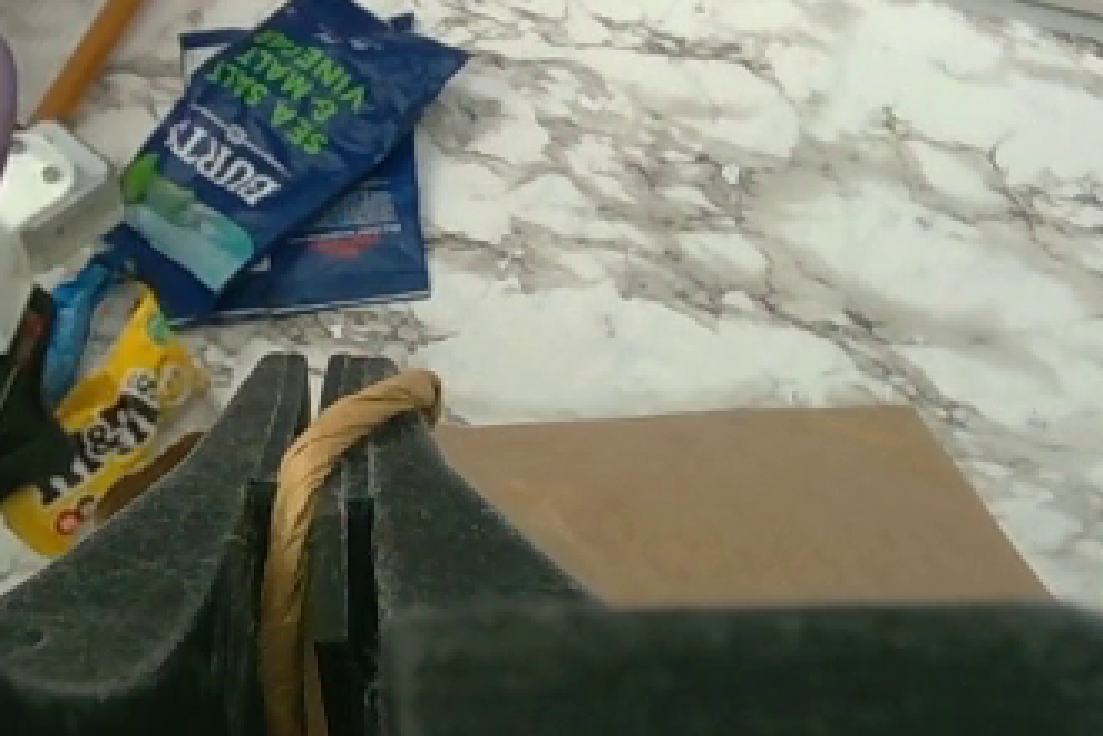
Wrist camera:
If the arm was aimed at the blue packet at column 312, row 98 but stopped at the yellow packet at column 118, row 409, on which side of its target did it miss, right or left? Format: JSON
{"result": "left"}
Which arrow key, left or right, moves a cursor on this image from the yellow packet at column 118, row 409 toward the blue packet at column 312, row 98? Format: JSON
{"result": "right"}
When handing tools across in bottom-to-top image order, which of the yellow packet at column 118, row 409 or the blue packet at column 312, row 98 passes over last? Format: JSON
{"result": "the blue packet"}
